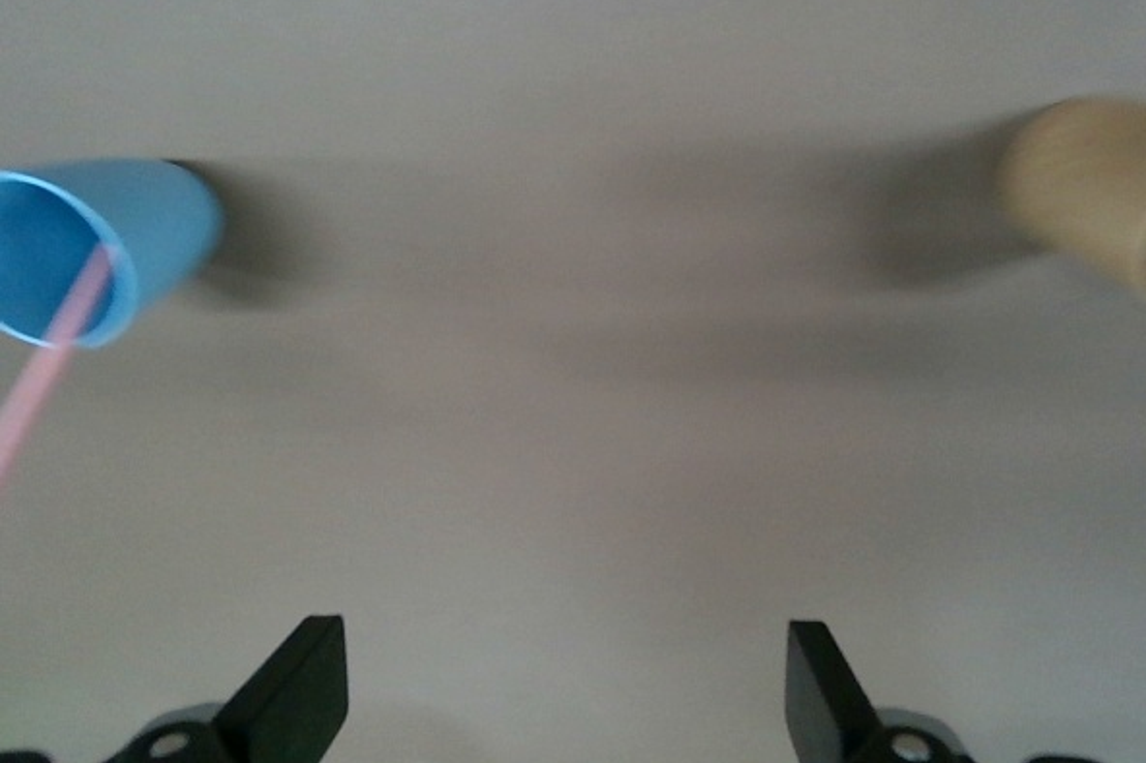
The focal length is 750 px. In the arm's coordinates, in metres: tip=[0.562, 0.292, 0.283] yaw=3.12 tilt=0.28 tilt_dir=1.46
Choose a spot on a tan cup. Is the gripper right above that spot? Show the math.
Tan cup: at (1119, 183)
Where the gripper would land: (612, 274)
Gap right in the picture ≈ 0.217 m
Gap up in the picture ≈ 0.067 m
Picture right, in the arm's axes = (cos(yaw), sin(yaw)) = (cos(3.12), sin(3.12)) = (-1.000, 0.022)
Picture up, in the arm's axes = (-sin(yaw), cos(yaw)) = (-0.022, -1.000)
Move = gap right × picture right + gap up × picture up = 0.217 × (-1.000, 0.022) + 0.067 × (-0.022, -1.000) = (-0.218, -0.062) m
Goal = tip + move = (0.562, 0.292) + (-0.218, -0.062) = (0.344, 0.230) m
Distance to move = √((-0.218)² + (-0.062)²) = 0.227 m
Lined up (within 0.02 m)? 0.227 ≥ 0.02, so no
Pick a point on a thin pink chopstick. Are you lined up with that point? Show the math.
Thin pink chopstick: at (41, 376)
Where the gripper would land: (612, 274)
Gap right in the picture ≈ -0.207 m
Gap up in the picture ≈ 0.010 m, ignoring height (the point only appears below the landing spot because of the viewpoint)
Picture right, in the arm's axes = (cos(yaw), sin(yaw)) = (cos(3.12), sin(3.12)) = (-1.000, 0.022)
Picture up, in the arm's axes = (-sin(yaw), cos(yaw)) = (-0.022, -1.000)
Move = gap right × picture right + gap up × picture up = -0.207 × (-1.000, 0.022) + 0.010 × (-0.022, -1.000) = (0.207, -0.015) m
Goal = tip + move = (0.562, 0.292) + (0.207, -0.015) = (0.769, 0.277) m
Distance to move = √(0.207² + (-0.015)²) = 0.208 m
Lined up (within 0.02 m)? 0.208 ≥ 0.02, so no
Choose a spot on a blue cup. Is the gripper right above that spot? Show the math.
Blue cup: at (148, 208)
Where the gripper would land: (612, 274)
Gap right in the picture ≈ -0.217 m
Gap up in the picture ≈ 0.053 m
Picture right, in the arm's axes = (cos(yaw), sin(yaw)) = (cos(3.12), sin(3.12)) = (-1.000, 0.022)
Picture up, in the arm's axes = (-sin(yaw), cos(yaw)) = (-0.022, -1.000)
Move = gap right × picture right + gap up × picture up = -0.217 × (-1.000, 0.022) + 0.053 × (-0.022, -1.000) = (0.216, -0.058) m
Goal = tip + move = (0.562, 0.292) + (0.216, -0.058) = (0.778, 0.234) m
Distance to move = √(0.216² + (-0.058)²) = 0.224 m
Lined up (within 0.02 m)? 0.224 ≥ 0.02, so no
